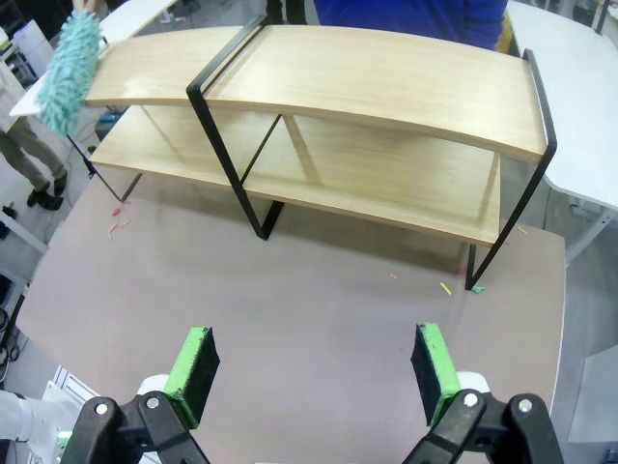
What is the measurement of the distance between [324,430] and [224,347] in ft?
0.744

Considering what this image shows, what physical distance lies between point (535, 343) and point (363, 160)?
44.1 cm

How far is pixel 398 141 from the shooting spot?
55.6 cm

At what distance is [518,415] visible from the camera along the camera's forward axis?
0.073m

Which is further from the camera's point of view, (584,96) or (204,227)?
(584,96)

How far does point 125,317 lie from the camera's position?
25.25 inches

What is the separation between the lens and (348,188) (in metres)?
0.520

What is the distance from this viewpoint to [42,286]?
2.333 ft

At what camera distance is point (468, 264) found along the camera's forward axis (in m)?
0.600

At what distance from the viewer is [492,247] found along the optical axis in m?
0.447

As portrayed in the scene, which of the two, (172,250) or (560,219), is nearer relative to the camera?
(172,250)

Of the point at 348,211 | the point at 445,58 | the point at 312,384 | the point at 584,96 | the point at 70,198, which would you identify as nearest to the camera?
the point at 445,58

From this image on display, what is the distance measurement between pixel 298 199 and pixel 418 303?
0.274 m

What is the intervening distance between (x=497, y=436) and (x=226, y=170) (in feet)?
1.626

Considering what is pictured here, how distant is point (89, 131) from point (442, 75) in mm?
2323

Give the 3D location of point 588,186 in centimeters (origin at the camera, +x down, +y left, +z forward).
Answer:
(-12.6, -66.8, 64.0)

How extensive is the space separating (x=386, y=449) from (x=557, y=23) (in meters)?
1.691

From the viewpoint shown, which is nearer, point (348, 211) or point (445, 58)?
point (445, 58)

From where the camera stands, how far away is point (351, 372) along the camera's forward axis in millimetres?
542

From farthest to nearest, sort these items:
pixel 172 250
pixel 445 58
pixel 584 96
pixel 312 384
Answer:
pixel 584 96
pixel 172 250
pixel 312 384
pixel 445 58

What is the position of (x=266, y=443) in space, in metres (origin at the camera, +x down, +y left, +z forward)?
(0.331, 0.069, 0.498)

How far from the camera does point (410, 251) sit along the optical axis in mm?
631

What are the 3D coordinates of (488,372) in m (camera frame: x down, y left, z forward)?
(0.223, -0.298, 0.502)
